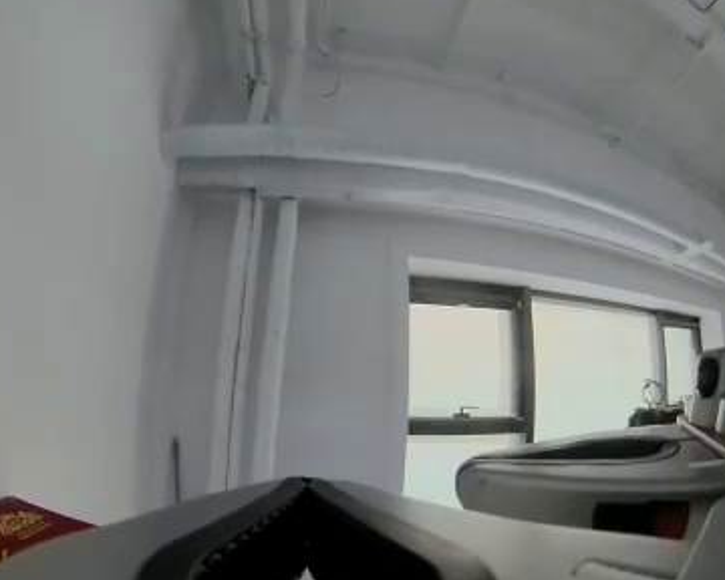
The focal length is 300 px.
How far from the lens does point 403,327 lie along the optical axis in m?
1.580

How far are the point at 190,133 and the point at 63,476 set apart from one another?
1297mm

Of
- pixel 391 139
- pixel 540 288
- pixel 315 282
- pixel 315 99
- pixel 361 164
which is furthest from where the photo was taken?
pixel 540 288

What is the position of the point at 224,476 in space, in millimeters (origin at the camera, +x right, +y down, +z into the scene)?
(-553, 773, 1021)

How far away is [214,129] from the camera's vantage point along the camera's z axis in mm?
1084

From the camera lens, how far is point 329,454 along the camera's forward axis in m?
1.300

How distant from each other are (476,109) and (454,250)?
1076 mm

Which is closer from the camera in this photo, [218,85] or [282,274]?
[282,274]

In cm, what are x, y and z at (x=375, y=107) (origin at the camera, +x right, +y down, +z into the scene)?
(11.0, -112.5, 179.0)

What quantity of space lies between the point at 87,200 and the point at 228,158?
739 mm

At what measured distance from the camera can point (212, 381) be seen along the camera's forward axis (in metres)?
1.293

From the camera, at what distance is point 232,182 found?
1.302 metres

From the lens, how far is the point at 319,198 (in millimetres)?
1457

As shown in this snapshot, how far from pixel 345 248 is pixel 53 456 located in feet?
4.942

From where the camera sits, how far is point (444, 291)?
204.7cm

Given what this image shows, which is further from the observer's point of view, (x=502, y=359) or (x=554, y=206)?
(x=502, y=359)

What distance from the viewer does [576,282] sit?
200.2 centimetres

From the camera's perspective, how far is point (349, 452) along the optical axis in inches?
52.16

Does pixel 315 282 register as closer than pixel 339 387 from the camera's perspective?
No

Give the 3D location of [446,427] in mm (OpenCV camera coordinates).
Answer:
(550, 850, 1798)

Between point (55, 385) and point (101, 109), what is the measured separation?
0.810 metres

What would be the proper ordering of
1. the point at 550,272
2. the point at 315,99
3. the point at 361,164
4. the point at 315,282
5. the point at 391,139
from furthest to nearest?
the point at 550,272, the point at 315,99, the point at 315,282, the point at 361,164, the point at 391,139

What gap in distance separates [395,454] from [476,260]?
3.849ft
